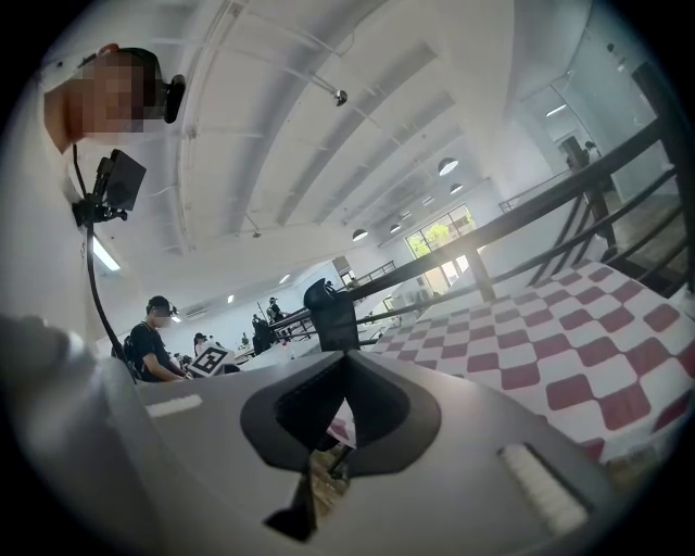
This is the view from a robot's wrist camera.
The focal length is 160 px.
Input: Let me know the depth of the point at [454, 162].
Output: Depth: 2.821 m.
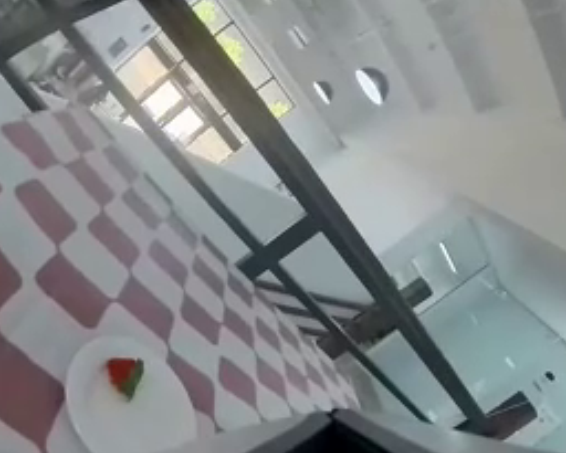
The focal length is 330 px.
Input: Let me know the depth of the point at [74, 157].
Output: Depth: 0.512 m.
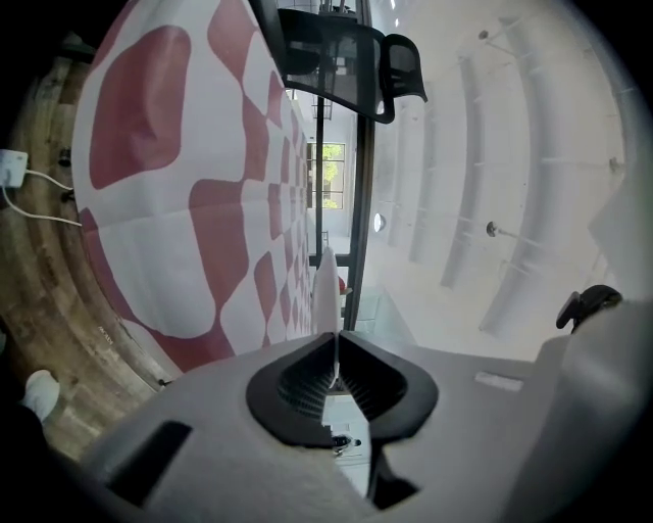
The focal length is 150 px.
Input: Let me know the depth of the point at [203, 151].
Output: Depth: 0.069 m.
